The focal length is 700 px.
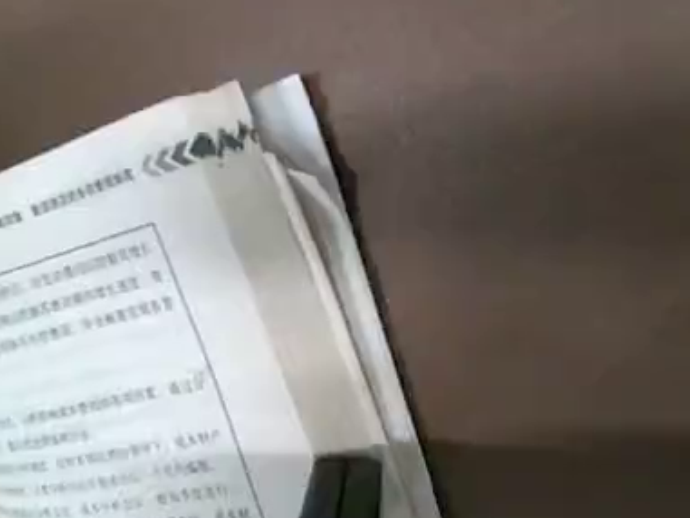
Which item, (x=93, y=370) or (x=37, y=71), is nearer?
(x=93, y=370)

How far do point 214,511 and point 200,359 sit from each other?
1.50 inches

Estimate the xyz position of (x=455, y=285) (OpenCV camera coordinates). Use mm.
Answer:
(23, 5, 141)

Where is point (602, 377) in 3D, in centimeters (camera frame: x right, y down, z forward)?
(4.8, 2.2, 12.9)

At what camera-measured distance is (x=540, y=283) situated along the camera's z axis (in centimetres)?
13.1

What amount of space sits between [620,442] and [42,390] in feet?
0.474

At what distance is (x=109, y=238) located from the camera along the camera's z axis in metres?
0.168

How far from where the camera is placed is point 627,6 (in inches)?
4.32

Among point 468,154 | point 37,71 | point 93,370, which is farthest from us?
point 37,71

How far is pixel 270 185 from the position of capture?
5.90 inches

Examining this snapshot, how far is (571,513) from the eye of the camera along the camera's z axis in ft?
0.458

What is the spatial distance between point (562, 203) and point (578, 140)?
0.012 meters

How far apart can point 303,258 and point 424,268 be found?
26 millimetres

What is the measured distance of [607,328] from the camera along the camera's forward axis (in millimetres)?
126

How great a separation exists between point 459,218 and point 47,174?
0.102m

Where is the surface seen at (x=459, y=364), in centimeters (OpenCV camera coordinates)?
(2.4, 2.2, 14.6)

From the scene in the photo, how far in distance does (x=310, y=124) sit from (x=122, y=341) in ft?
0.236

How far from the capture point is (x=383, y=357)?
0.495ft

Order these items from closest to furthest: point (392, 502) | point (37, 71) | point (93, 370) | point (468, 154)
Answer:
1. point (468, 154)
2. point (392, 502)
3. point (93, 370)
4. point (37, 71)

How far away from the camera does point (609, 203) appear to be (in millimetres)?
119

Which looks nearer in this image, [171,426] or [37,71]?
[171,426]

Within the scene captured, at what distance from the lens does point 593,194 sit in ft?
0.396

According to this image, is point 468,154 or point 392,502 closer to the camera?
point 468,154
